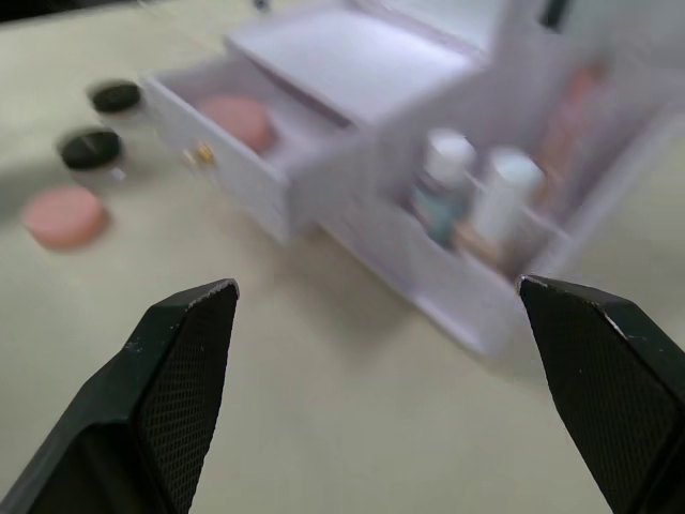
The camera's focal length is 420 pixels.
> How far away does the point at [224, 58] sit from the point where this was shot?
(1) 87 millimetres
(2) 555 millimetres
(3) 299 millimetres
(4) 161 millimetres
(3)
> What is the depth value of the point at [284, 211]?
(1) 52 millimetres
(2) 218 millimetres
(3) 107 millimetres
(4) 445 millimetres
(2)
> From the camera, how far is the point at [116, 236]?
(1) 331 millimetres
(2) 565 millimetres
(1)
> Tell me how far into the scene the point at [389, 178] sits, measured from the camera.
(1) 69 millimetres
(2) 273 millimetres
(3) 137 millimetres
(2)
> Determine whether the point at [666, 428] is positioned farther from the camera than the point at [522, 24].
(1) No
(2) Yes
(1)
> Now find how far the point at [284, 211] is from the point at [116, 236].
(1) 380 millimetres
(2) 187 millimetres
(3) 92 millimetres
(2)
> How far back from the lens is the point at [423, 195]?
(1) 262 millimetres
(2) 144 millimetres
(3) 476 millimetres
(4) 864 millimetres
(1)
